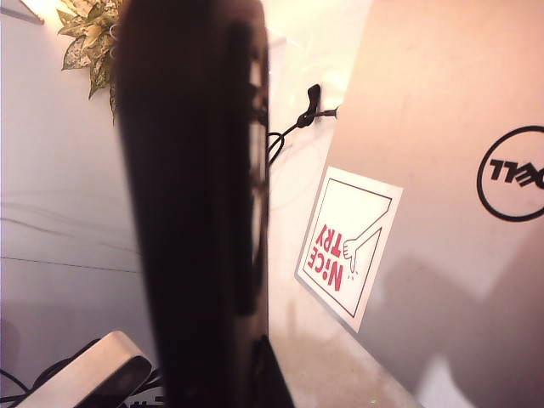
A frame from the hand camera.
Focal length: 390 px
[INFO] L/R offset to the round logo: 104 mm right
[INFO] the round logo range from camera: 160 mm
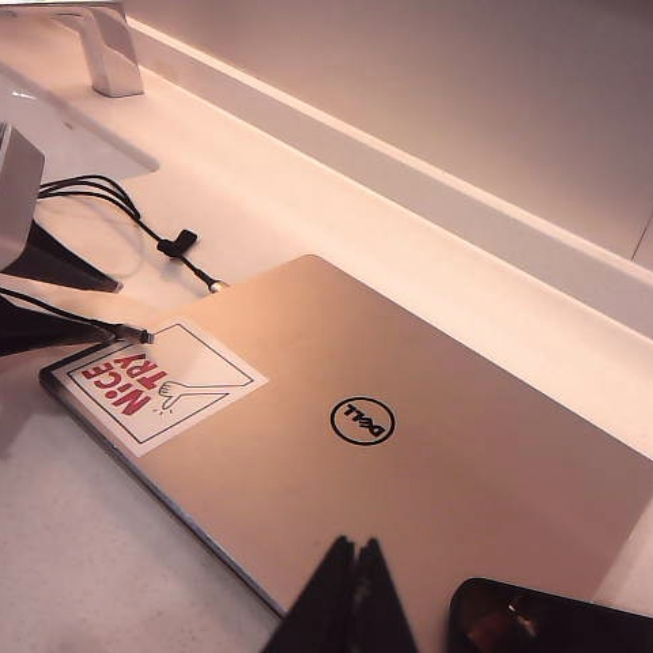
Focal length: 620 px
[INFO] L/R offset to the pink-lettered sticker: 152 mm left
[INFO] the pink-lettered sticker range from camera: 370 mm
